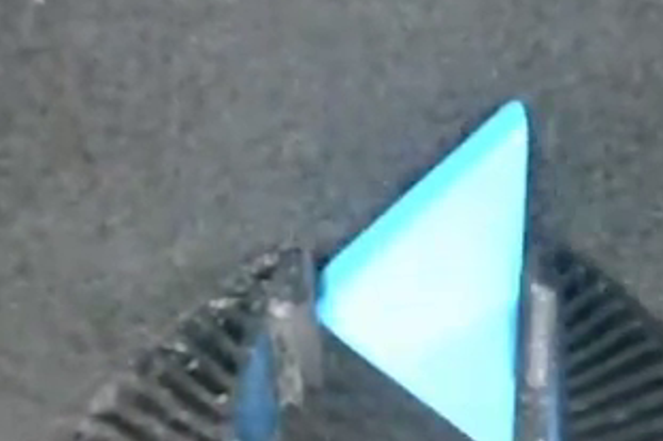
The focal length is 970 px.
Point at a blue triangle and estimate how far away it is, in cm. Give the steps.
Location: (423, 290)
Edges: (324, 271), (520, 281)
Apparent size = sqrt((520 - 324)^2 + (281 - 271)^2) = 196 px
True size ≈ 2.4 cm
Depth = focal length * true size / apparent size = 970 * 2.4 / 196 = 11.9 cm
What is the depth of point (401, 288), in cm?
11.2
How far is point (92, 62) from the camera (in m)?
0.109
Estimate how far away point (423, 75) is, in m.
0.111
